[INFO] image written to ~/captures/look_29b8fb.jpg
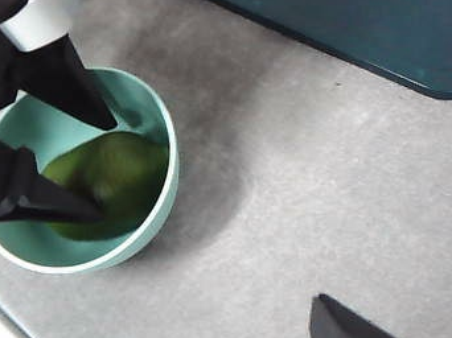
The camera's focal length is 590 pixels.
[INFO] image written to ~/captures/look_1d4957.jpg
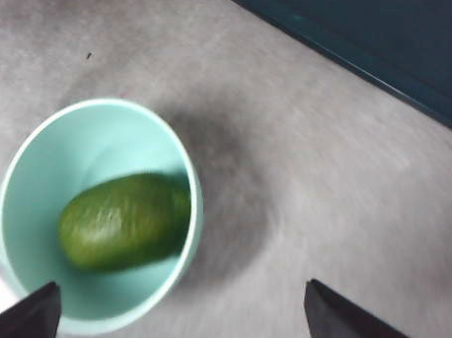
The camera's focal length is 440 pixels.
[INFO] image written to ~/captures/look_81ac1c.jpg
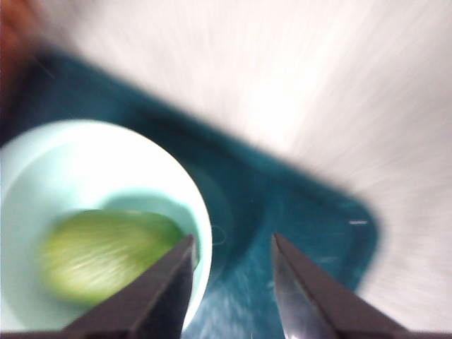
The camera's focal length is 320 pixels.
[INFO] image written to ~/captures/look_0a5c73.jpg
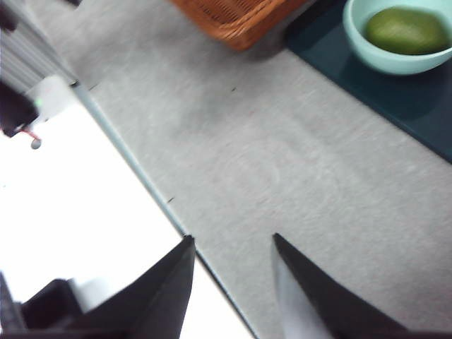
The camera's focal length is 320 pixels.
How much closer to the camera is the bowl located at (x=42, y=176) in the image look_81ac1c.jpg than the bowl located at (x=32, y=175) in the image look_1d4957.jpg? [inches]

3.0 in

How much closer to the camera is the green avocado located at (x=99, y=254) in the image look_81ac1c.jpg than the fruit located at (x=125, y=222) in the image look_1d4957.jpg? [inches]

2.8 in

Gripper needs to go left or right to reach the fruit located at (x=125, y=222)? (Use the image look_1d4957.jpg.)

left

